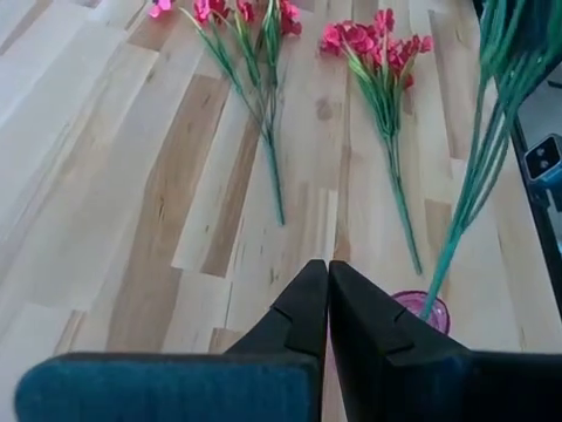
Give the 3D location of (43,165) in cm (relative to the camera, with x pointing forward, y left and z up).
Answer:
(32.9, 20.2, 3.8)

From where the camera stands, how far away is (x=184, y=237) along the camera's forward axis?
0.320m

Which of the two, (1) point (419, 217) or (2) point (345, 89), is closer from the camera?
(1) point (419, 217)

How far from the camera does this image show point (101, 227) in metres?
0.310

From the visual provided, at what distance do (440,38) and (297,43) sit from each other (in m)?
0.247

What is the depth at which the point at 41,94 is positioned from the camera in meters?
0.369

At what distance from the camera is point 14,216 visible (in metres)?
0.301

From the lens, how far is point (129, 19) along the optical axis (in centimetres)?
45.5

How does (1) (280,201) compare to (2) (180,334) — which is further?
(1) (280,201)

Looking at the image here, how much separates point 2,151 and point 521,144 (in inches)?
22.45

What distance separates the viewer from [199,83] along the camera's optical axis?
42.0 centimetres

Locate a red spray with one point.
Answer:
(478,152)

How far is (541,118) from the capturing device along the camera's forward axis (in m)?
2.063

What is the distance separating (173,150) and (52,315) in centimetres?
17.3

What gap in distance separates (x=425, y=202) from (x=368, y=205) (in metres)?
0.067

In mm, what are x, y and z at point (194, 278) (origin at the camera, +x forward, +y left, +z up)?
(303, 68, -53)

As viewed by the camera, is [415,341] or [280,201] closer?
[415,341]

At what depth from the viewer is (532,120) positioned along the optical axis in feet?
6.686
